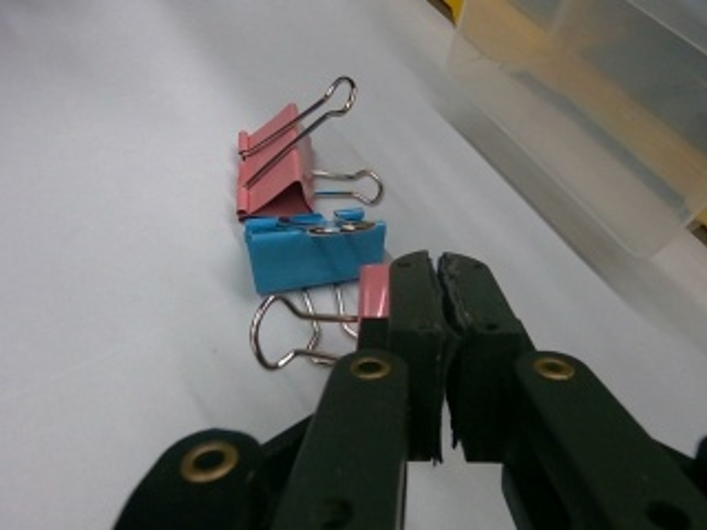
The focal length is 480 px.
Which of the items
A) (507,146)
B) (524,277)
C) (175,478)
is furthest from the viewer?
(507,146)

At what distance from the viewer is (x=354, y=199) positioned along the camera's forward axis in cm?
18.7

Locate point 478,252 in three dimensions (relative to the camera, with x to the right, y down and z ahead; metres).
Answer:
(0.048, -0.005, 0.179)

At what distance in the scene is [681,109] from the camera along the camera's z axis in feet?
0.405

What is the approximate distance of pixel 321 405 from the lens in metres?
0.063

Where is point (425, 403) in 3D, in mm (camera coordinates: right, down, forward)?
(12, 23, 78)

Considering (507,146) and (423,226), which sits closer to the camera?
(423,226)

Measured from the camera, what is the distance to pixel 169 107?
20.4 cm

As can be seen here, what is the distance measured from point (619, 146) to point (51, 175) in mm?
190

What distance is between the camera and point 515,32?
0.162m

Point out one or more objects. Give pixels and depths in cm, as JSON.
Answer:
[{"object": "pink binder clip", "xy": [275, 171], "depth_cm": 16.8}, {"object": "blue binder clip", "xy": [314, 255], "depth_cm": 14.9}]

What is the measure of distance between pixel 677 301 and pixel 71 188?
22.7cm

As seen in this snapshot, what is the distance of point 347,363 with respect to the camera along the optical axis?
0.238 feet

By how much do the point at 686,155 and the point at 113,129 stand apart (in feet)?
0.647

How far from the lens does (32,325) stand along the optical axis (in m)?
0.142

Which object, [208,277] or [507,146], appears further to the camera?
[507,146]

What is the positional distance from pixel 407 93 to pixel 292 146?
9.2 centimetres

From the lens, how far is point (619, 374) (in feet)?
0.511
